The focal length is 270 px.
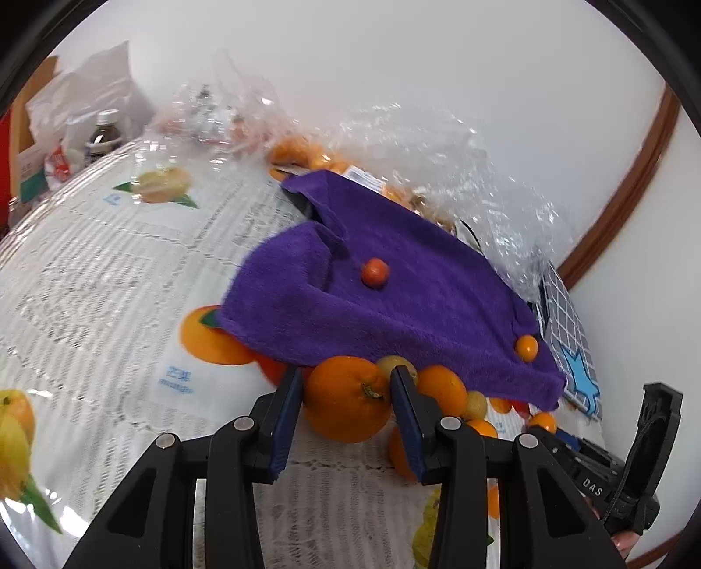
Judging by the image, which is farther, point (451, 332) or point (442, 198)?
point (442, 198)

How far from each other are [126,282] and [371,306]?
17.3 cm

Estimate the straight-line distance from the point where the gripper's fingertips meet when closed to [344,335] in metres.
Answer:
0.025

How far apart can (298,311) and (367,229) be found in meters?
0.190

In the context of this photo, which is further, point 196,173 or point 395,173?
point 395,173

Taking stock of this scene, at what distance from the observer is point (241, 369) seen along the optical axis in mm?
127

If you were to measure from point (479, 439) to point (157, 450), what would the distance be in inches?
3.72

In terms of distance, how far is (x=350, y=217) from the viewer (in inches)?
11.37

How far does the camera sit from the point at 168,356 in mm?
111

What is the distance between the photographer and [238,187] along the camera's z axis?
242 millimetres

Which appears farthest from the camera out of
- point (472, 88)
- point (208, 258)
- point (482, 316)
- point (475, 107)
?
point (475, 107)

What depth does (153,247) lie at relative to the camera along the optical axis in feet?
0.479

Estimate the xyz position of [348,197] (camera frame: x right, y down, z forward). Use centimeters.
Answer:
(0.3, -12.0, 28.7)

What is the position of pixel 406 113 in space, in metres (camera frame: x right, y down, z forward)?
(0.091, -0.287, 0.324)

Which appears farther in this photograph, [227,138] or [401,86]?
[401,86]

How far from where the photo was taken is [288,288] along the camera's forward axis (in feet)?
0.442

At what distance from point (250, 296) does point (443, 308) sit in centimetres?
19.5

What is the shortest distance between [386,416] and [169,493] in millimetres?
92

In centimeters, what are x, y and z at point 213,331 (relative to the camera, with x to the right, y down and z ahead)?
(-7.1, 1.5, 13.2)

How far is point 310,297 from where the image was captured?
136 millimetres

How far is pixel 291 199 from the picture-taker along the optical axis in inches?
10.75

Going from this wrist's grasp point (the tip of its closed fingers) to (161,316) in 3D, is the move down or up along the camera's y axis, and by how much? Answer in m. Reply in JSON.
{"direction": "up", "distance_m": 0.028}

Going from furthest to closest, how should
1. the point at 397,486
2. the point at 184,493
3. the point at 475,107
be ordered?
1. the point at 475,107
2. the point at 397,486
3. the point at 184,493

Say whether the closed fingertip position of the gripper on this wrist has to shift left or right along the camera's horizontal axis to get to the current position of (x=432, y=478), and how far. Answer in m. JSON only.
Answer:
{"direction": "right", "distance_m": 0.024}

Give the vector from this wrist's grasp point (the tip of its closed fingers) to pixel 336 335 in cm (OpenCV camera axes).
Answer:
(-0.5, -1.8, 1.7)

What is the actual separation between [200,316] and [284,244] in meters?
0.064

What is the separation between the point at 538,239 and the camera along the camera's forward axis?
0.350 m
